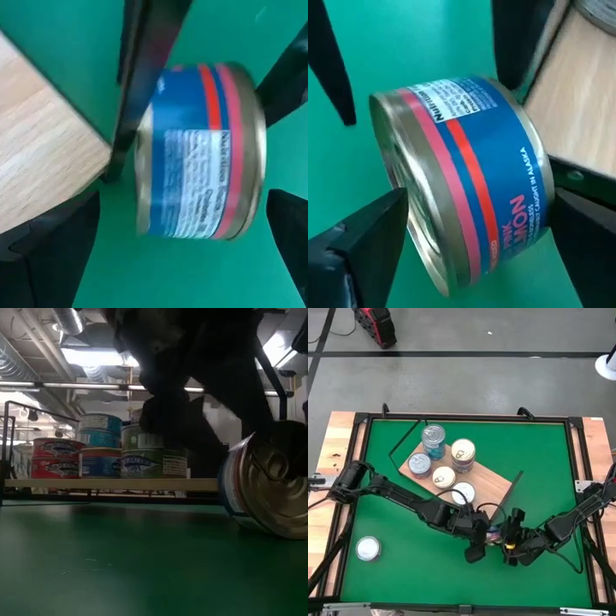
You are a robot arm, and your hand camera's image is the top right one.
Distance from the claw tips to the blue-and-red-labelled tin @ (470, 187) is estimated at 2.4 cm.
